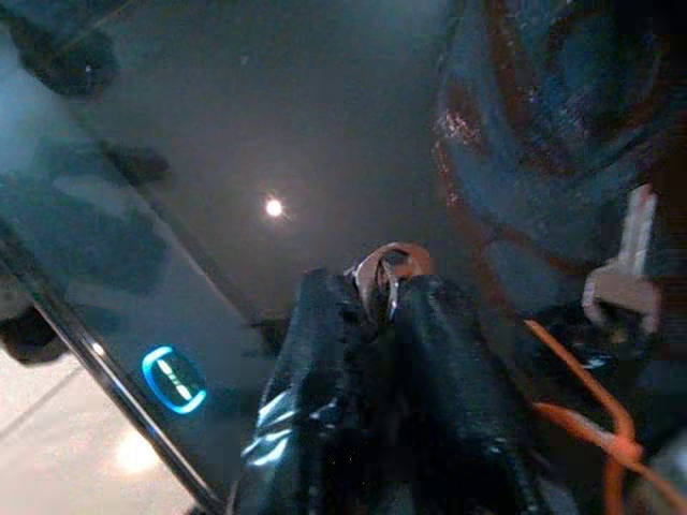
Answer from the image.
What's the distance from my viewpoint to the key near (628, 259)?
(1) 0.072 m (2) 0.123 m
(2)
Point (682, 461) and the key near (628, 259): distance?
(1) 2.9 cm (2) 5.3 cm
(2)
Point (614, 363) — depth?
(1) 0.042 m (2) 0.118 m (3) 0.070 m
(2)
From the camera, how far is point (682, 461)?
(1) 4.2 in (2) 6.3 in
(1)
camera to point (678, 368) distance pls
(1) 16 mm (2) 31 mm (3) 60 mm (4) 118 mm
(4)
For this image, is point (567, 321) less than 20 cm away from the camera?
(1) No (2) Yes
(2)
